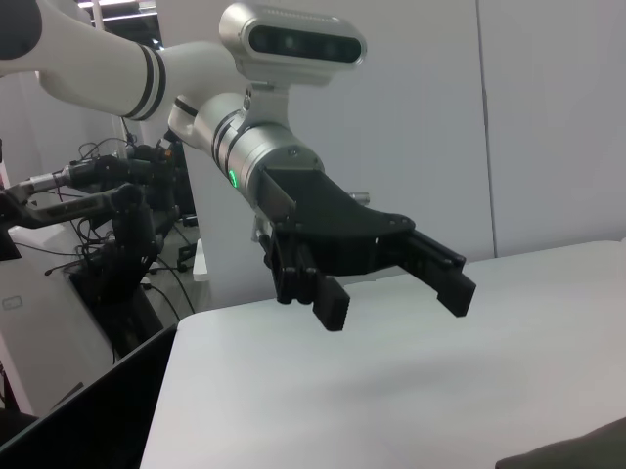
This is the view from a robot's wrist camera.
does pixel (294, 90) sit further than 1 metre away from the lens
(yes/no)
no
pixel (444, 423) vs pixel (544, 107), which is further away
pixel (544, 107)
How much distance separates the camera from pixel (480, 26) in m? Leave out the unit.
0.777
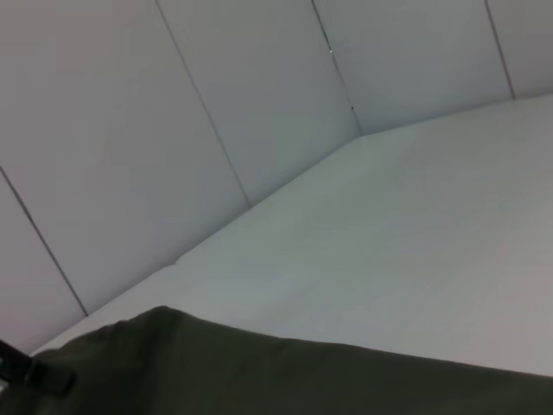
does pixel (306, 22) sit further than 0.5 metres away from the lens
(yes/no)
yes
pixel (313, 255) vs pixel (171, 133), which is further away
pixel (171, 133)
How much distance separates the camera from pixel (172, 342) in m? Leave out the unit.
0.558
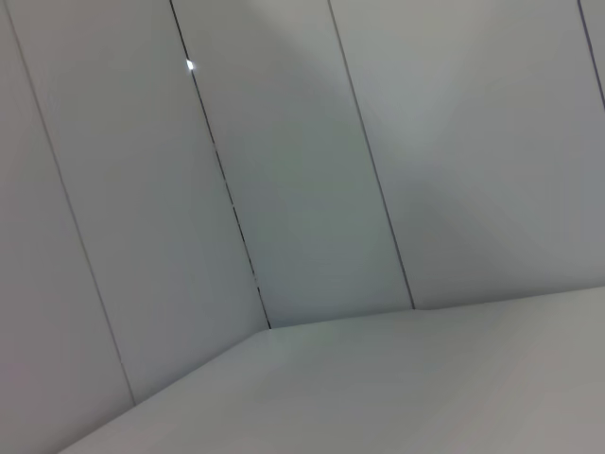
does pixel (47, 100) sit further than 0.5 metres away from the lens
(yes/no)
yes
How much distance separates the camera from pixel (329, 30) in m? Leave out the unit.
1.093
